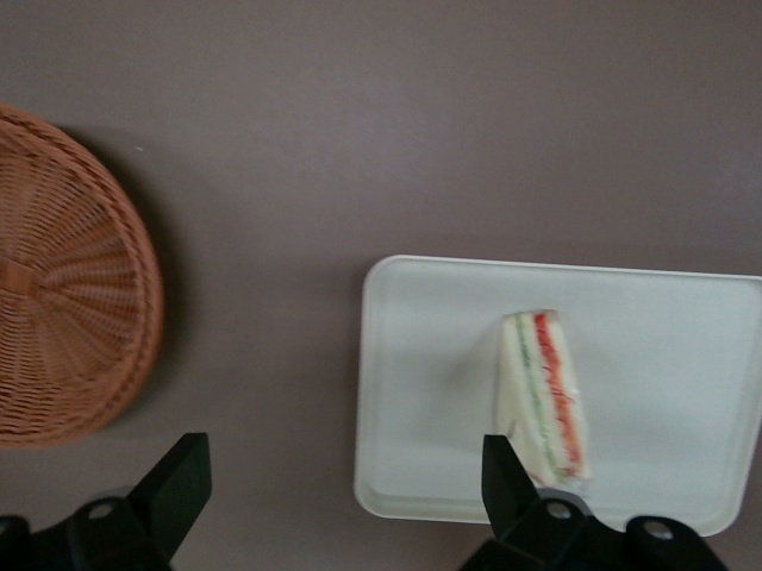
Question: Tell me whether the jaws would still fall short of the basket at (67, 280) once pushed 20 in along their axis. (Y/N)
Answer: N

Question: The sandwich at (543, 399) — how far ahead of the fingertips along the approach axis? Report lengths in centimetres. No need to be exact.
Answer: 20 cm

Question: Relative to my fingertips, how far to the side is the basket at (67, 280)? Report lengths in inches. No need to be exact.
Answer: Left by 11 in

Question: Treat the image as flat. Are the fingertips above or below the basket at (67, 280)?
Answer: Below

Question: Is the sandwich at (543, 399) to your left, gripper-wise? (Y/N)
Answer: N

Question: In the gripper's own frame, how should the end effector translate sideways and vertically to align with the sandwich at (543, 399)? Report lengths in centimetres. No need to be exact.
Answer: Right by 14 cm; down by 7 cm

